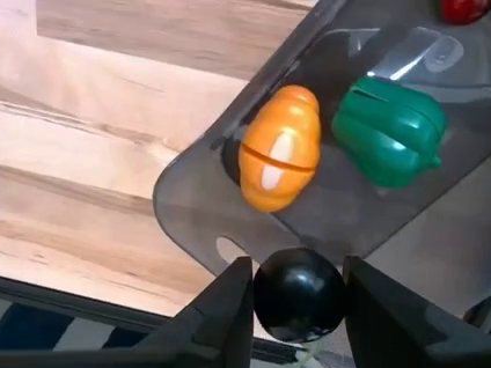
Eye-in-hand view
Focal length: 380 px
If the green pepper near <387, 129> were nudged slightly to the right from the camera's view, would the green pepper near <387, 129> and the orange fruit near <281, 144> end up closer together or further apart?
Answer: Further apart.
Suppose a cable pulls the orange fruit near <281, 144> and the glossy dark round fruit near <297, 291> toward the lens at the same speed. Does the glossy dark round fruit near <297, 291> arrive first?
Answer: Yes.
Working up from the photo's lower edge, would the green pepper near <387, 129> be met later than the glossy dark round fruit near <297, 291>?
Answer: Yes.
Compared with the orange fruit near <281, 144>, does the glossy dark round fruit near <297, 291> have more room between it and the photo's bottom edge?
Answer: No.
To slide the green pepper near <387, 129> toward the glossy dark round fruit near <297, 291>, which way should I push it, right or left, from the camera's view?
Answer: Left.
